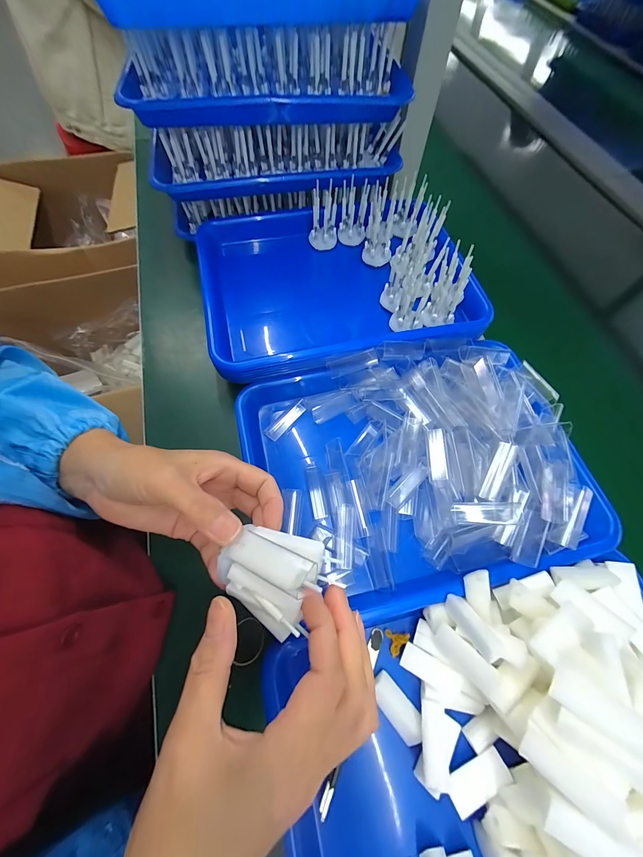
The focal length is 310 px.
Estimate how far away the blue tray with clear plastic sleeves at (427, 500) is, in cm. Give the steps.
Edges: (282, 521), (568, 434)
True size ~ 30.5 cm
Size in the image = sqrt((568 - 282)**2 + (521 - 434)**2) = 299 px
Distance from the camera = focal length * true size / size in the image = 310 * 30.5 / 299 = 31.6 cm
